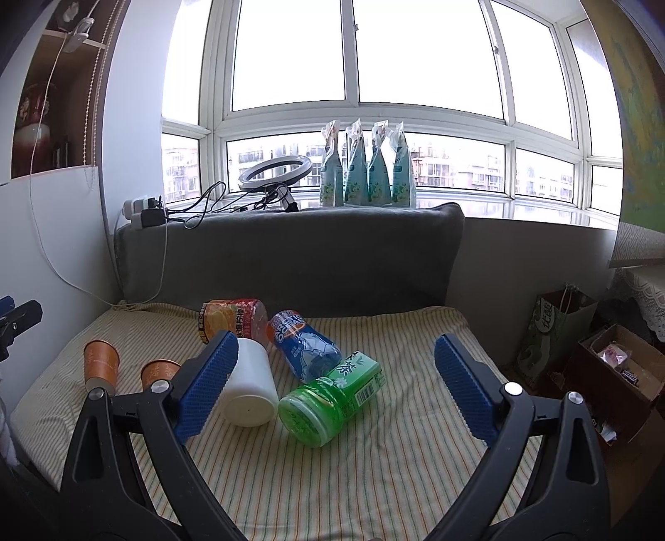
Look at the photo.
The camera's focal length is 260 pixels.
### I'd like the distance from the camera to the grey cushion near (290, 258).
48.3 cm

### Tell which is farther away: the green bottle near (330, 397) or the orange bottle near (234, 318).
the orange bottle

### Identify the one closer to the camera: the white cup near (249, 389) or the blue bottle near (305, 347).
the white cup

